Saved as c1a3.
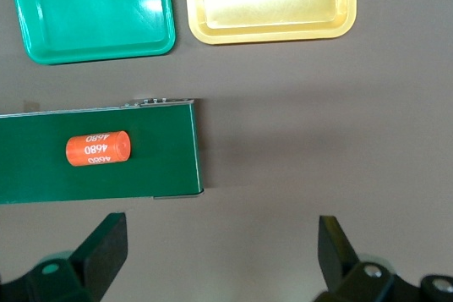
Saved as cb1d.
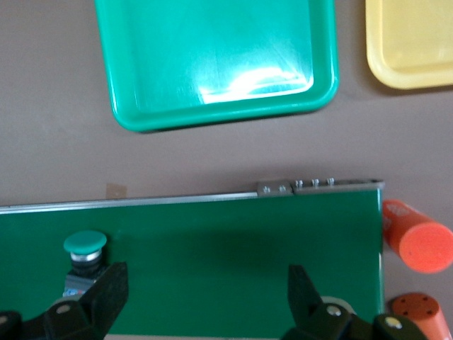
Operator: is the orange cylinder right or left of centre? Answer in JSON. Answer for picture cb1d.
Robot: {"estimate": "right"}
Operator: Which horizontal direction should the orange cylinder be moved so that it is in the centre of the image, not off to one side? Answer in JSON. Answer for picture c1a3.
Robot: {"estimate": "right"}
